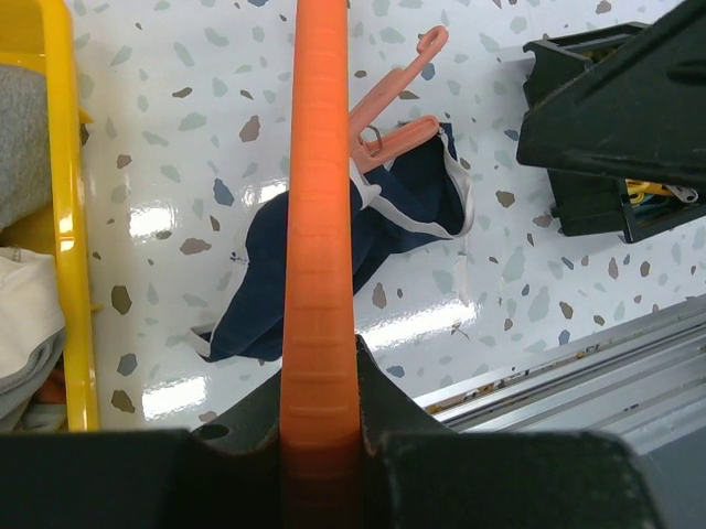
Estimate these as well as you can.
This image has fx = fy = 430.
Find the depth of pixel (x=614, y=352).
It's 412 millimetres away.

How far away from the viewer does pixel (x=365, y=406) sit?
Roughly 85 millimetres.

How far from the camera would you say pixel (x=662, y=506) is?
I'd estimate 415 millimetres.

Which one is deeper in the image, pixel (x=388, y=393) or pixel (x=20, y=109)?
It would be pixel (x=20, y=109).

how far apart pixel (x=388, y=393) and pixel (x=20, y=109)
About 282 millimetres, straight-line.

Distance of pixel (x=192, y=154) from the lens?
312 millimetres or so.

